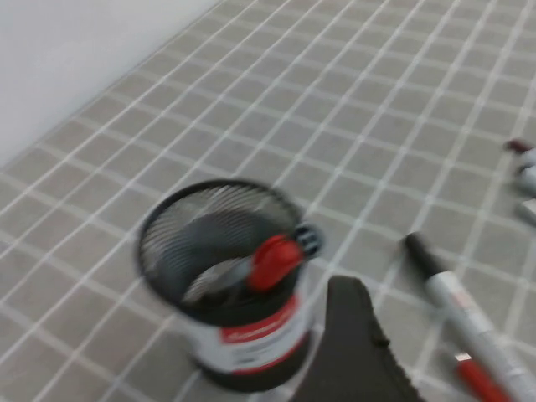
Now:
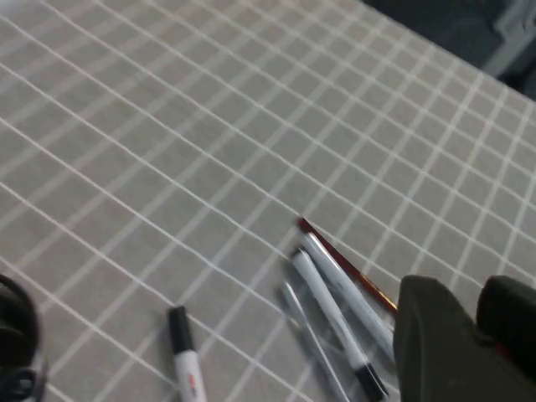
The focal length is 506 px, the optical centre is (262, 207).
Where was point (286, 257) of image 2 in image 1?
[512, 178]
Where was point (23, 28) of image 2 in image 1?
[201, 60]
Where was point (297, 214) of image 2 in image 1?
[505, 139]
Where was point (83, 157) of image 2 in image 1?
[274, 135]
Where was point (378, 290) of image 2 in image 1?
on the gripper
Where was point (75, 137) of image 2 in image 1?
[264, 123]
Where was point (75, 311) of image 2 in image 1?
hidden
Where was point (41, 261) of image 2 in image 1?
hidden
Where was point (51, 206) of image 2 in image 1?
[257, 176]
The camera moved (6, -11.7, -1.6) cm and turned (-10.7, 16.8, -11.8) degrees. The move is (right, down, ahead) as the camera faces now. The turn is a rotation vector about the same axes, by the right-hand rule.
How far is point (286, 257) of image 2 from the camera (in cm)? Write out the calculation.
Same point in image 1: (512, 178)
Lens distortion: small
Corrected for the turn = (512, 178) rotated by (10.7, -16.8, 11.8) degrees = (360, 122)
Parallax in y = 122 - 257 = -135 px
Pixels from centre = 122 - 207 = -85 px
Depth = (focal length × move down - pixels from centre × move ahead) / parallax = (506 × (-11.7) - (-85) × (-1.6)) / (-135) = (-5920.2 - 136) / (-135) = -6056.2 / (-135) = 44.9 cm
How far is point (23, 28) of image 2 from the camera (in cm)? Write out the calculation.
Same point in image 1: (201, 60)
Lens distortion: small
Corrected for the turn = (201, 60) rotated by (10.7, -16.8, 11.8) degrees = (78, -94)
Parallax in y = -94 - 28 = -122 px
Pixels from centre = -94 - 207 = -301 px
Depth = (focal length × move down - pixels from centre × move ahead) / parallax = (506 × (-11.7) - (-301) × (-1.6)) / (-122) = (-5920.2 - 481.6) / (-122) = -6401.8 / (-122) = 52.5 cm
